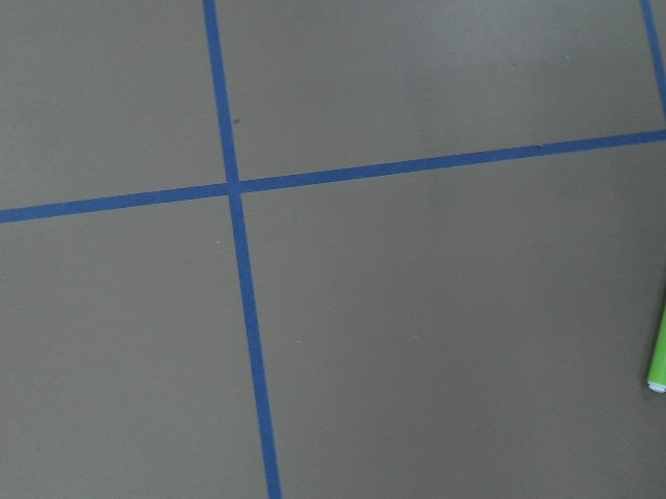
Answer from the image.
Please give distance of pixel (x=297, y=184) from pixel (x=118, y=62). Report lengths in inches. Number only.
6.9
Please report the distance between the lens and pixel (x=297, y=184). Report lengths in inches. Number only.
15.8
I want to know how far pixel (x=181, y=382) is from the camera. Report lengths in inches. Number only.
14.8
If I'm looking through this camera, how far away is pixel (x=90, y=149), in inches? Number only.
15.1
